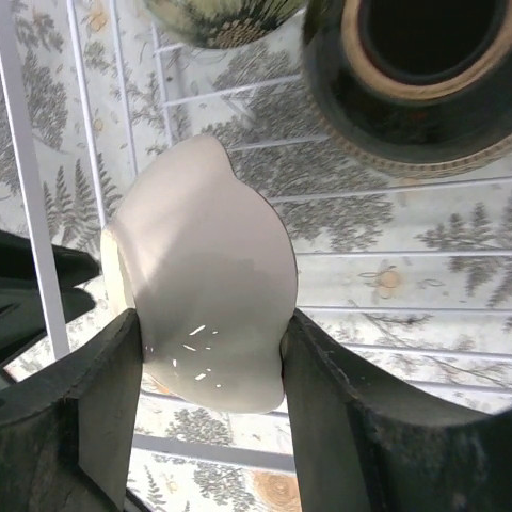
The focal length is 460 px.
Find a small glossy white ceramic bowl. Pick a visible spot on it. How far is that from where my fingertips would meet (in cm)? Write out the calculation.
Where the fingertips would meet: pixel (213, 318), depth ≈ 14.9 cm
Small glossy white ceramic bowl: pixel (196, 248), depth ≈ 13.3 cm
Forward = object depth - fingertip depth = 13.3 - 14.9 = -1.6 cm
Right of the fingertips ≈ -0.5 cm
Down from the fingertips ≈ -2.2 cm
Total distance = √(forward² + right² + down²) = √((-1.6)² + (-0.5)² + (-2.2)²) = 2.8 cm
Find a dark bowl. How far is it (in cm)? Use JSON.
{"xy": [442, 77], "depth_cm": 15.0}
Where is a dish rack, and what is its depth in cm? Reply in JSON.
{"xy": [476, 280], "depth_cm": 23.5}
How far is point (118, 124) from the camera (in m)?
0.307
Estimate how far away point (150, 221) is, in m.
0.138
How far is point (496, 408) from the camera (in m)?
0.244
